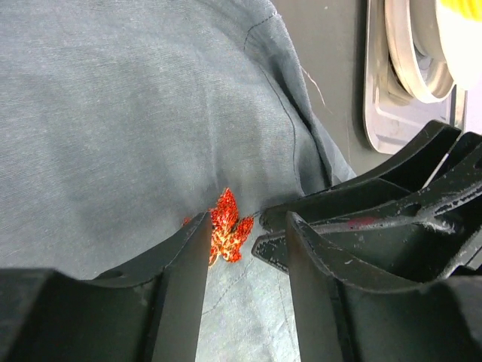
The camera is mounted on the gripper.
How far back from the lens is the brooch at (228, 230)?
16.9 centimetres

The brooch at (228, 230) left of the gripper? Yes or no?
yes

